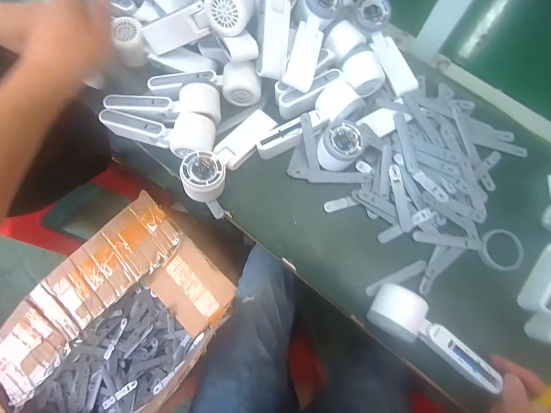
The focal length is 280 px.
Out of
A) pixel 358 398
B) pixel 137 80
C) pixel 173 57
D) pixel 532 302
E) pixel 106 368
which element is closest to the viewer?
pixel 532 302

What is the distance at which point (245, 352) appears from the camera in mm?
489

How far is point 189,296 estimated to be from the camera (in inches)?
23.85

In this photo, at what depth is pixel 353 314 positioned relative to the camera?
0.382m

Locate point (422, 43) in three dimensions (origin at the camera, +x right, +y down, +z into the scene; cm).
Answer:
(23.0, -25.5, 44.3)

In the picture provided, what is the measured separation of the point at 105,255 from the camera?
62.6 cm

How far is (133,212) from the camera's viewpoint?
25.05 inches

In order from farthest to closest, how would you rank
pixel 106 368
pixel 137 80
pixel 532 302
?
pixel 106 368 > pixel 137 80 > pixel 532 302

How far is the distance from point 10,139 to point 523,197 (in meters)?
0.638

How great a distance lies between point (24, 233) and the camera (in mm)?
688

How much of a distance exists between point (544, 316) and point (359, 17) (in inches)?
19.05

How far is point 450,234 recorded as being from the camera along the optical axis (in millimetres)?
401

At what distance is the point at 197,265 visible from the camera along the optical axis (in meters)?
0.603

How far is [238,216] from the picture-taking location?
411 mm

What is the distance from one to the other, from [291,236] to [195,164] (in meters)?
0.165

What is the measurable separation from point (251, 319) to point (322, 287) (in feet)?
0.617

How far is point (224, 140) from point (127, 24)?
0.784ft

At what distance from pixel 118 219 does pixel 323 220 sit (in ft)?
1.582

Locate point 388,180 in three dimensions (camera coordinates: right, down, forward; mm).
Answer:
(163, -37, 406)

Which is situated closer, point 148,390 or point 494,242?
point 494,242

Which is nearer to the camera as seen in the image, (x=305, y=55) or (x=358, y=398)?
(x=305, y=55)

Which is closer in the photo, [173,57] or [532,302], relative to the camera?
[532,302]

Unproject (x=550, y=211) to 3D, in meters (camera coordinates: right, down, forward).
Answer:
(0.394, 0.008, 0.405)
